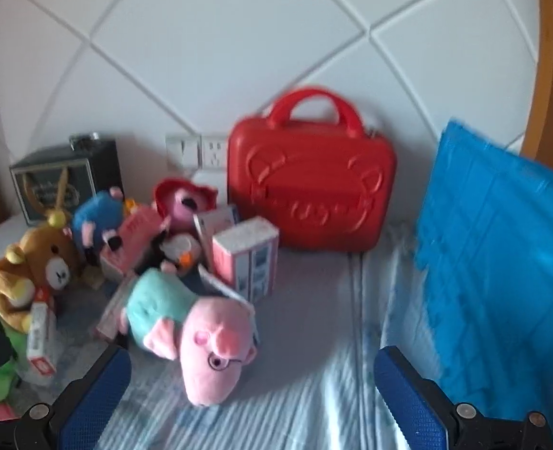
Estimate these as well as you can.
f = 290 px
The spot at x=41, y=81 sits 19.6 inches from the camera.
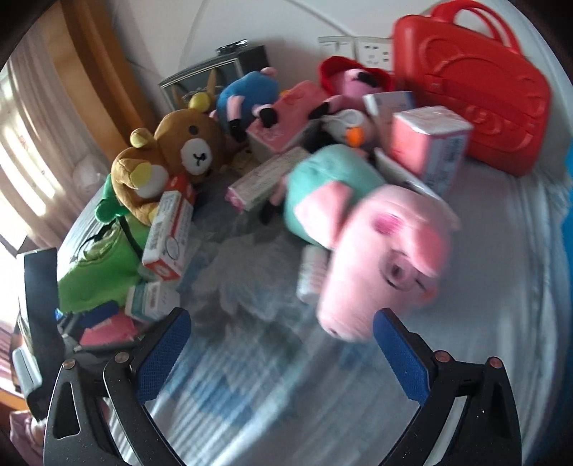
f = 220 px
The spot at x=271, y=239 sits 10.0 inches from the camera.
